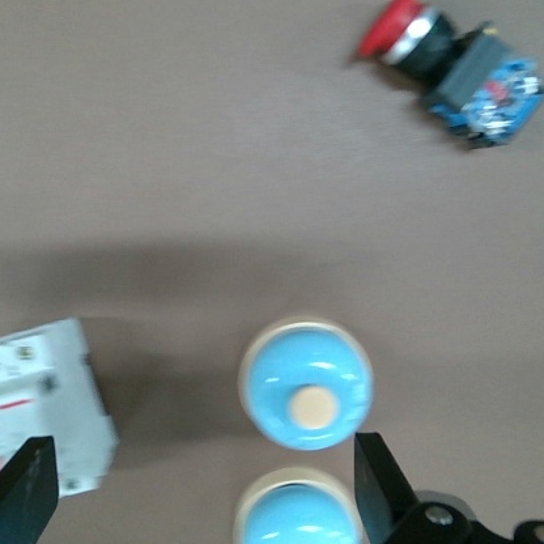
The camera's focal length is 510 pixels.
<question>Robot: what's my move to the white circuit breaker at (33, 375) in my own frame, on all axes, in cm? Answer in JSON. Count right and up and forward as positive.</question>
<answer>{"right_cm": -7.7, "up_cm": 0.3, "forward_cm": 5.6}</answer>
